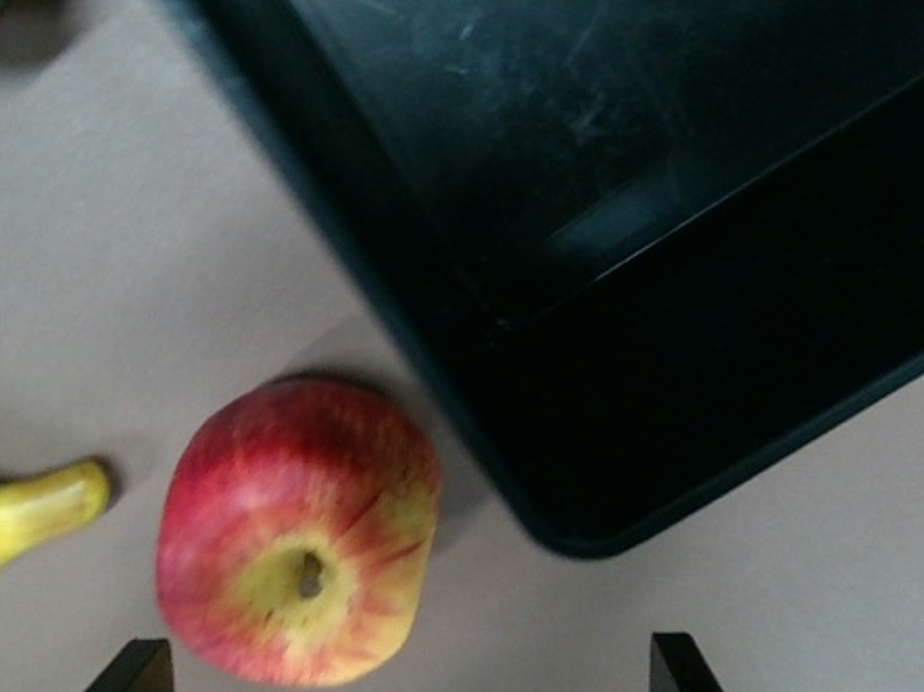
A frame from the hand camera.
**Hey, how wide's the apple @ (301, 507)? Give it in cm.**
5.9

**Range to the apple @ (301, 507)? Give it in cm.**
17.3

